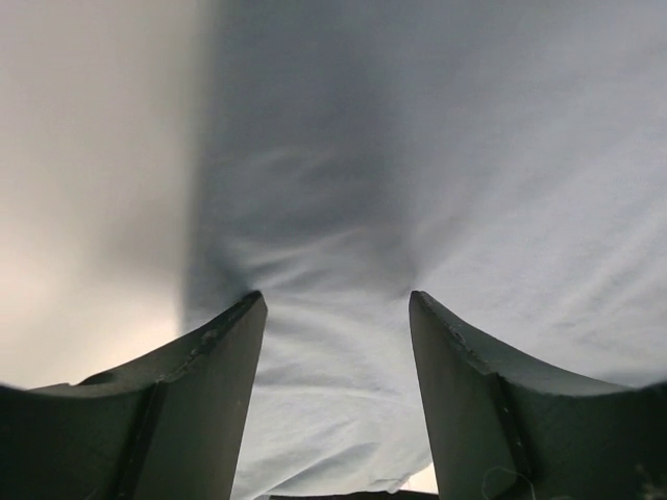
**Okay, point (602,157) versus point (133,351): which one's closer to the camera? Format: JSON**
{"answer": "point (602,157)"}

**Point (248,483) is how far from the camera, in millimetres? Format: JSON**
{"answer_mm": 270}

**From the camera, how far is point (349,59), in millimetres? Format: JSON**
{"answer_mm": 94}

**Kindly provide the distance between point (602,157) and point (304,81). Report lengths in millimetres. Format: JSON**
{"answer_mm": 106}

**Give an estimate of the distance between point (349,59) and point (133,351). Report lengths in millimetres. Format: JSON**
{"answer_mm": 135}

**200 mm — is point (451,80) closer than that to the camera? Format: JSON**
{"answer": true}

**Is it the case that point (304,81) is closer to the camera than point (405,475)? Format: JSON**
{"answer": true}

